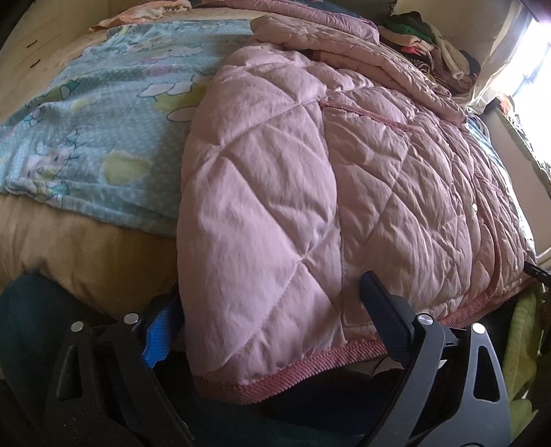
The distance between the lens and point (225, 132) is 11.2 cm.
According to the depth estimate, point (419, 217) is 12.3 cm from the camera.
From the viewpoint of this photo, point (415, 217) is 12.2 cm away.
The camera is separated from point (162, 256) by 10.5 cm.
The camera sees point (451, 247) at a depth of 12.4 cm.
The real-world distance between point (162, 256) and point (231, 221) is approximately 4.9 cm.
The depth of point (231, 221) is 9.0 cm.
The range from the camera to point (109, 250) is 9.7 cm.
